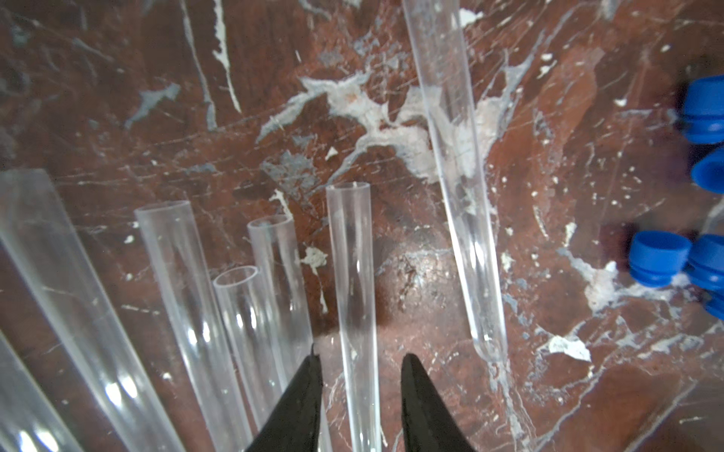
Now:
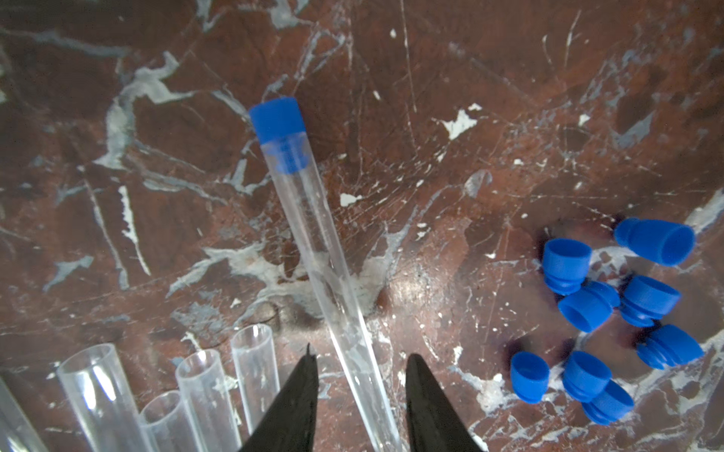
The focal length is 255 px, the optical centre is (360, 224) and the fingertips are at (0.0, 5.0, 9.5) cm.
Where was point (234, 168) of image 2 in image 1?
out of view
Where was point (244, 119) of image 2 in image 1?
out of view
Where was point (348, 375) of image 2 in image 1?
[456, 249]
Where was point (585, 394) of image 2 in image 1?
[721, 278]
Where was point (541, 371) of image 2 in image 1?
[674, 241]
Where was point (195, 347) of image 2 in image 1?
[284, 210]
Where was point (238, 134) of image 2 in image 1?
out of view
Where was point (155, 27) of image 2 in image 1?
out of view
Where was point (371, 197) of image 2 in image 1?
[493, 15]
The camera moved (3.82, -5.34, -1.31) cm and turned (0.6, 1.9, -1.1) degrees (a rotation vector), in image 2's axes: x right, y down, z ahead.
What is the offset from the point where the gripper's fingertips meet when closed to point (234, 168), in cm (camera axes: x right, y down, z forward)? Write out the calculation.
Match in image 1: out of view, so can't triangulate
Depth by eye ~ 9.1 cm
Right of the camera = (x - centre x) * depth / focal length = (234 - 360) * 9.1 / 255 = -4.5 cm
Down from the camera = (y - centre y) * depth / focal length = (168 - 224) * 9.1 / 255 = -2.0 cm
Offset = (right, down, depth) - fingertips = (-4.5, -2.0, 9.1) - (0.0, 5.0, 9.5) = (-4.5, -7.0, -0.4) cm
Between the fingers? no
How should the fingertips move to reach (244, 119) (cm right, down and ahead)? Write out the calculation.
Match in image 1: out of view, so can't triangulate
Depth by eye ~ 8.7 cm
Right of the camera ~ -4.0 cm
Down from the camera ~ -3.4 cm
Offset = (right, down, depth) - fingertips = (-4.0, -3.4, 8.7) - (0.0, 5.0, 9.5) = (-4.0, -8.4, -0.8) cm
Between the fingers? no
